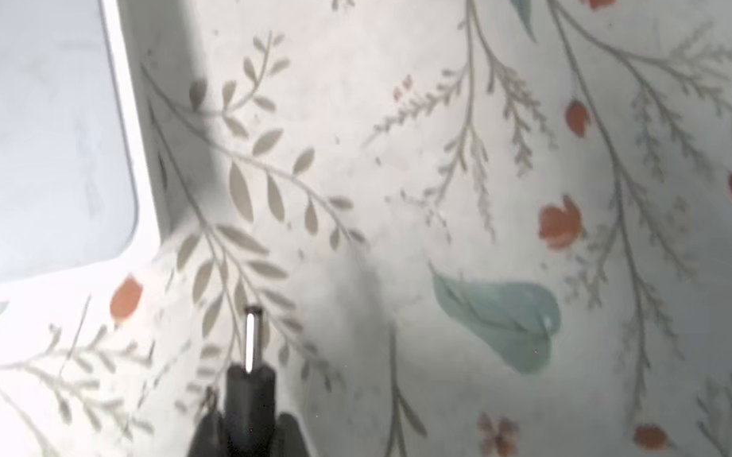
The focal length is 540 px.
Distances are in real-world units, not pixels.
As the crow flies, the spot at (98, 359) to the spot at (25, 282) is 3.1 cm.
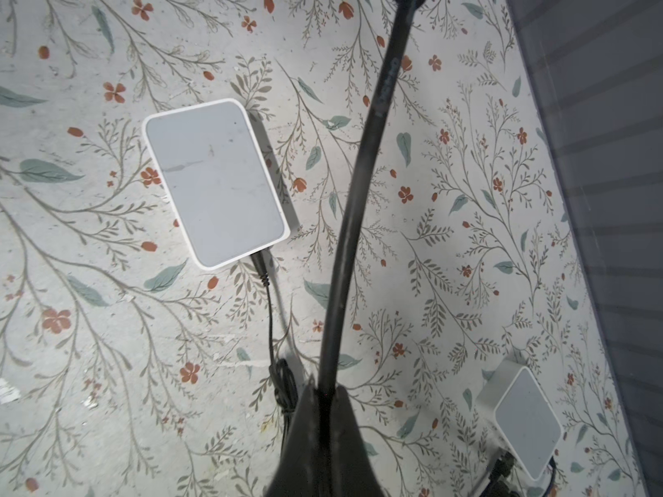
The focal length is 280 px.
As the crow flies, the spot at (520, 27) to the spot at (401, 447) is 50.9 cm.
